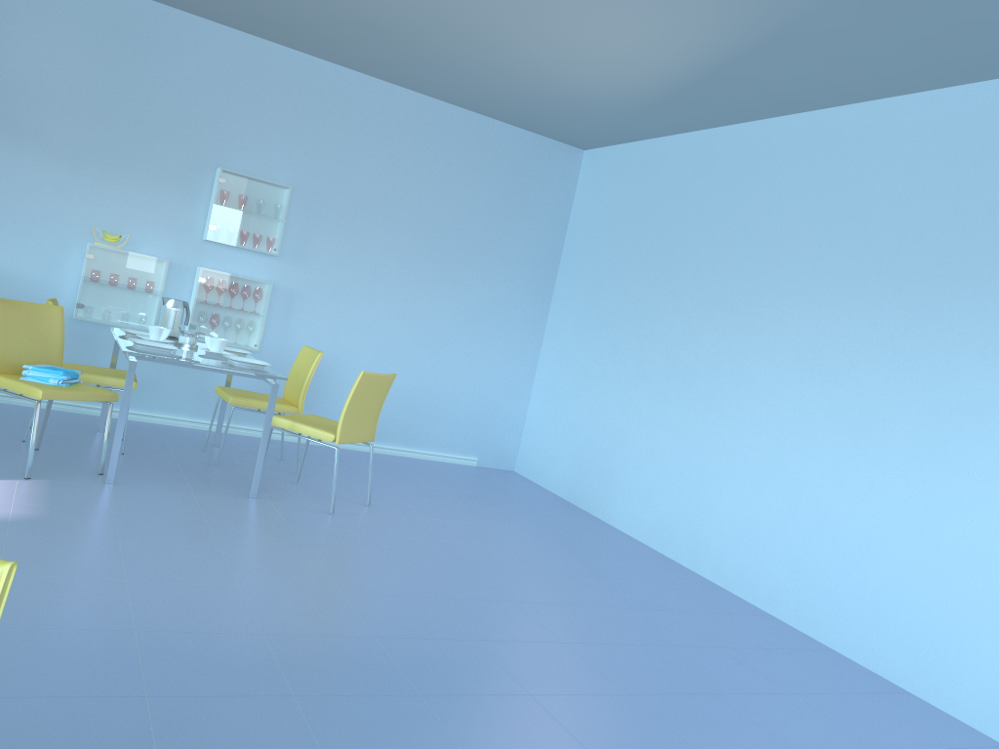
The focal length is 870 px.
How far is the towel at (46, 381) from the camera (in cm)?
385.2
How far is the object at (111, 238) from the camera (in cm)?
512.1
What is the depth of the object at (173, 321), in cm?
484.2
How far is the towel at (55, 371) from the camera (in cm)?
385.6
